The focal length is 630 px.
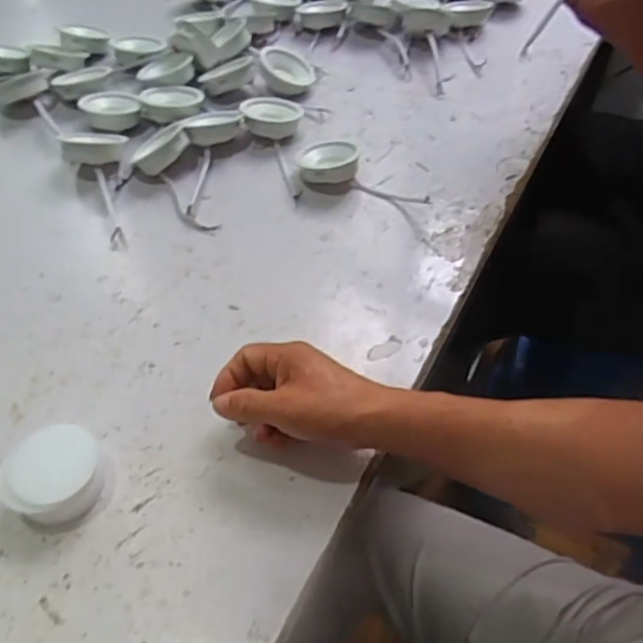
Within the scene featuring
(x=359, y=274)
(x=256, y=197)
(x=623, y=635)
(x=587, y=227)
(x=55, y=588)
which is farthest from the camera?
(x=587, y=227)

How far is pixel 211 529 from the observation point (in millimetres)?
450

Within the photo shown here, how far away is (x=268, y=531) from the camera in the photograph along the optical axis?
0.450 m

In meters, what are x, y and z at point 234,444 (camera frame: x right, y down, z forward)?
(-0.066, 0.093, 0.485)

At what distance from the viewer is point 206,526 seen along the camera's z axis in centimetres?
45.1

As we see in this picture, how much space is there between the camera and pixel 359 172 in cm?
68.1

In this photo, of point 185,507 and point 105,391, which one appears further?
point 105,391

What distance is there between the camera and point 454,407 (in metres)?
0.420

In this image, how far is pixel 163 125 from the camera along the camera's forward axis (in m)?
0.715

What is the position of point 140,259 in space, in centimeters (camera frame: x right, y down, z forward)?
(-17.4, -6.0, 60.9)

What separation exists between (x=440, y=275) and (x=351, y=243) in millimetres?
94

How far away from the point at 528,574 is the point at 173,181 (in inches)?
20.19

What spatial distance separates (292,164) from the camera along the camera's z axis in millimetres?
680

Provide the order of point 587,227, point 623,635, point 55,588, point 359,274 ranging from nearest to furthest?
point 55,588 < point 623,635 < point 359,274 < point 587,227

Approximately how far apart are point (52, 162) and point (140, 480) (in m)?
0.416

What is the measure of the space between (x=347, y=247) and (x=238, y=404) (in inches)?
9.31

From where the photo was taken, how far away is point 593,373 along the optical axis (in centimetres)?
79.6

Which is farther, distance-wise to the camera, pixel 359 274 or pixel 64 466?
pixel 359 274

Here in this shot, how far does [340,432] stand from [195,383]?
0.491 feet

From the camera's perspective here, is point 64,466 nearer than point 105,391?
Yes

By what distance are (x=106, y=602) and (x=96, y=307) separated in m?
0.260

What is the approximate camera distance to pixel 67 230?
628mm

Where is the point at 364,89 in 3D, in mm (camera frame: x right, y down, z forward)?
(55, -296, 793)
